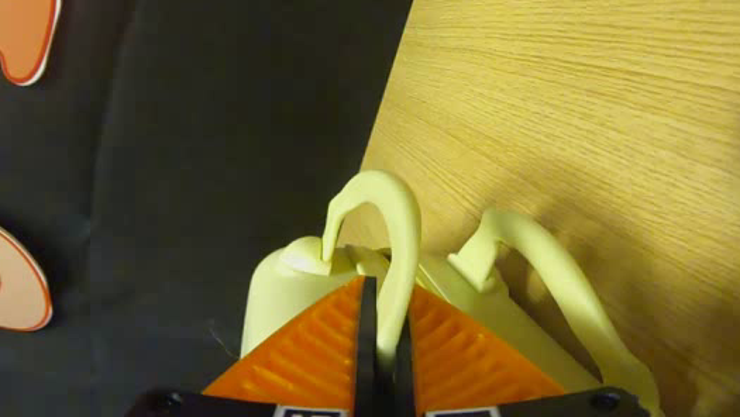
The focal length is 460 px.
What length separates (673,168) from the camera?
18.5 cm

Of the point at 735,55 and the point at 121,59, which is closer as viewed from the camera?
the point at 735,55

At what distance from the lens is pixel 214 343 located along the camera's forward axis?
615 mm

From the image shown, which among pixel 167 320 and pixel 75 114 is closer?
pixel 75 114

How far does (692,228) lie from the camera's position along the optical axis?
17.3 centimetres

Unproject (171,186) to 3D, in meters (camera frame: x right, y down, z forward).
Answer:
(-0.231, -0.019, 0.494)

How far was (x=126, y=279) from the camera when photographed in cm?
52.2

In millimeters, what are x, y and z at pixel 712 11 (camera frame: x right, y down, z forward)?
(172, -96, 155)

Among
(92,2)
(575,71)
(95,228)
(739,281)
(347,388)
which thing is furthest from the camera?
(95,228)

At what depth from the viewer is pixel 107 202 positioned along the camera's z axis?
471mm

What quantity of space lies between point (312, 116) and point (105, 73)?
25.0 centimetres

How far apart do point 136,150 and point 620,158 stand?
46.9 centimetres

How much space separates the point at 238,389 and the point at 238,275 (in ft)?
1.683

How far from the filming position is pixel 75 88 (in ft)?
1.311

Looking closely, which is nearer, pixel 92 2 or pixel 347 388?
pixel 347 388

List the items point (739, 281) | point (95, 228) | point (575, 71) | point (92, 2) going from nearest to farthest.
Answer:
point (739, 281), point (575, 71), point (92, 2), point (95, 228)

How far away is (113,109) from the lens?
0.428m

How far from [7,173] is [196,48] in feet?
0.955

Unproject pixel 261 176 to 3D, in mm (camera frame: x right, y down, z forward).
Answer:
(-130, -40, 532)

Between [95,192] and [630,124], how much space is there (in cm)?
52.4

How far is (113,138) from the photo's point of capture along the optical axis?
0.443 m

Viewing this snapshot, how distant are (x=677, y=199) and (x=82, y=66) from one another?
0.529 m

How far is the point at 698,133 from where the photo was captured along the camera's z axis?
0.171 meters
